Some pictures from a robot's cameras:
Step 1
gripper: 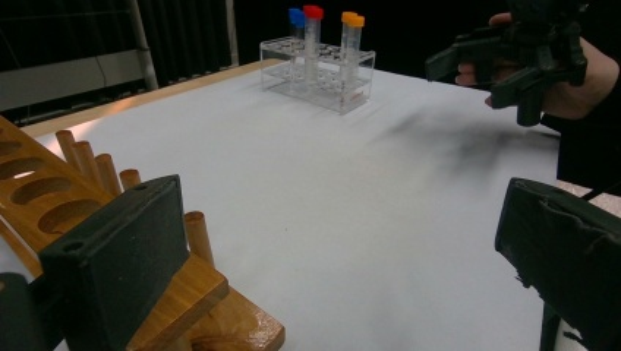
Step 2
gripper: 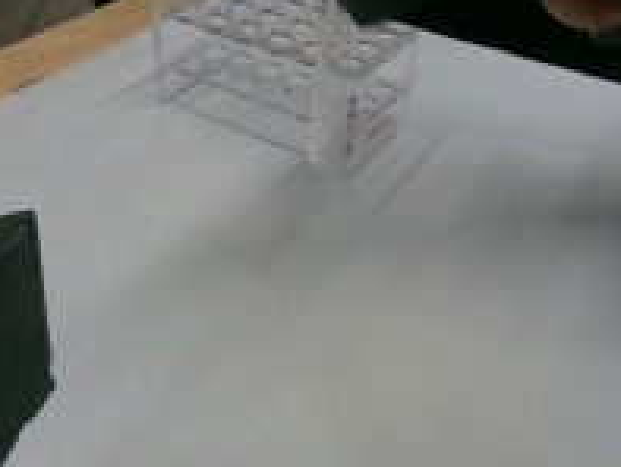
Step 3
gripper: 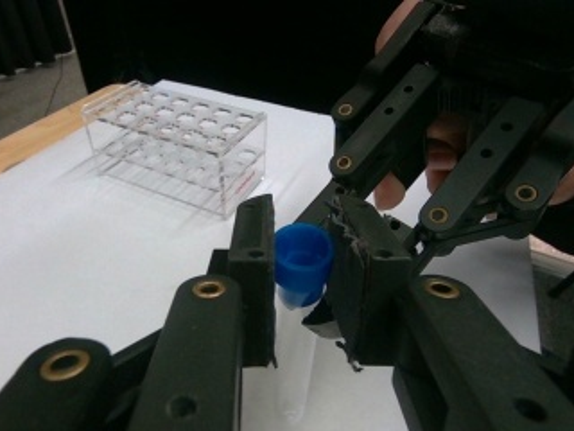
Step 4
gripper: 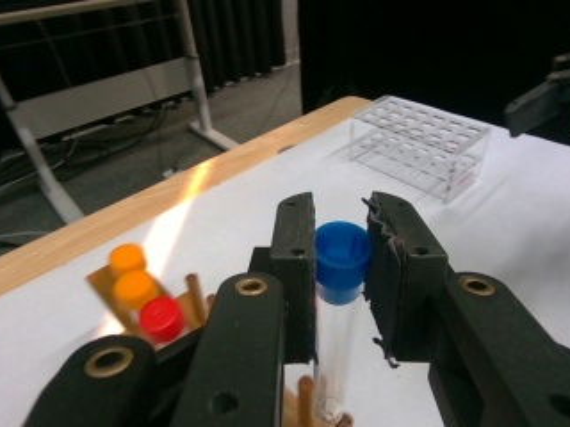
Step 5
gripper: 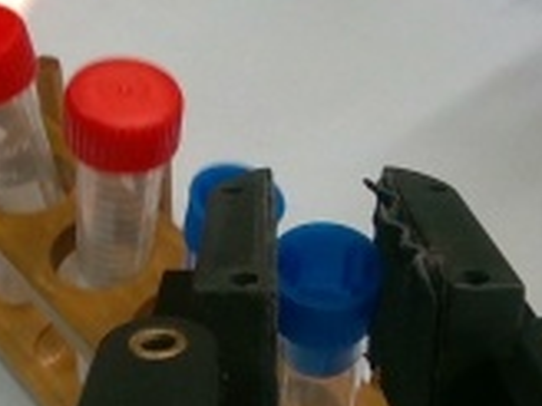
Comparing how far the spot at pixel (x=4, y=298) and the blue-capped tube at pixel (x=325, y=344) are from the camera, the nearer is the blue-capped tube at pixel (x=325, y=344).
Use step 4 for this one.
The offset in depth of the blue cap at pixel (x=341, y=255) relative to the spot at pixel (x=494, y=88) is -0.922 metres.
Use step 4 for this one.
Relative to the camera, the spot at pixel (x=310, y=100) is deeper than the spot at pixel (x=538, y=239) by 1.313 metres.
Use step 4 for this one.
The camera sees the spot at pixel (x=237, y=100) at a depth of 2.412 metres.
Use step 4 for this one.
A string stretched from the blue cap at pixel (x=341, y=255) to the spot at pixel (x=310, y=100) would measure 1.698 metres.
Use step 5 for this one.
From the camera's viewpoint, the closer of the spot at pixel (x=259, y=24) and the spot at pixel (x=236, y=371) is the spot at pixel (x=236, y=371).
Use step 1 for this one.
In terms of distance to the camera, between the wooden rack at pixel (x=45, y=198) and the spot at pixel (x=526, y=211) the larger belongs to the wooden rack at pixel (x=45, y=198).
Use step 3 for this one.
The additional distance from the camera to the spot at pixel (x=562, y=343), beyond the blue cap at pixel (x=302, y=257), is 0.905 metres.
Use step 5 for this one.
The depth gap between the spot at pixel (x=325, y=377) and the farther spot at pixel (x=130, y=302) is 0.051 metres.
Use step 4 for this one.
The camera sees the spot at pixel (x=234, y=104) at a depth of 2.365 metres.
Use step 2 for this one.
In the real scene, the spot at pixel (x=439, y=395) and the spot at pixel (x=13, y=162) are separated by 0.288 metres, point to point.
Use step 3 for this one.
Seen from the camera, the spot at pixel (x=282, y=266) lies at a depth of 0.091 metres.
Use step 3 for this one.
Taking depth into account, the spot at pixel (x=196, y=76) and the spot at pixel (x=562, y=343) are 1.252 metres apart.
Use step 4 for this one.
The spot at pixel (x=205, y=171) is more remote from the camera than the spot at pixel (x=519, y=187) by 0.120 metres.
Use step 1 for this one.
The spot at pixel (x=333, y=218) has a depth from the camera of 0.265 metres.
